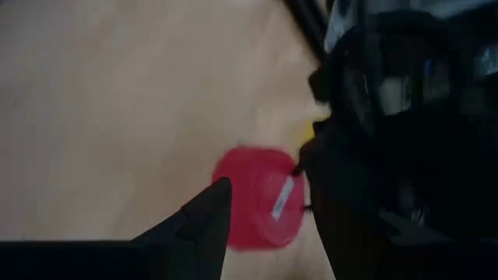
Q1. What advance is still needed to bring the fingertips level with the red bowl seen at (257, 197)? Reply in plain English.
A1. 10.9 centimeters ahead.

Q2. Exercise: find the lateral displacement from the fingertips to the red bowl seen at (257, 197). Reply in plain English.
A2. About 0.5 centimeters to the left, I think.

